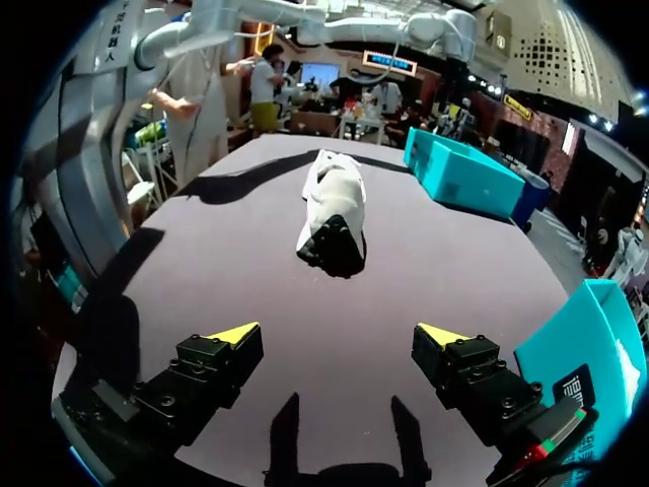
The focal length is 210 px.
### Give me the range from the camera to the spot at pixel (356,328). Roughly is fine. Don't use digits.
two hundred seventeen millimetres

### For the log: distance between the spot at pixel (214,172) and the spot at pixel (376,148)? Roughly is fine. Don't use digits.
six hundred ninety millimetres

### Less than 2000 millimetres between the lens and the spot at pixel (376,148)? True or false?
true

### what depth is the spot at pixel (214,172) at
Roughly is fine. Don't use digits.
four hundred ninety-seven millimetres

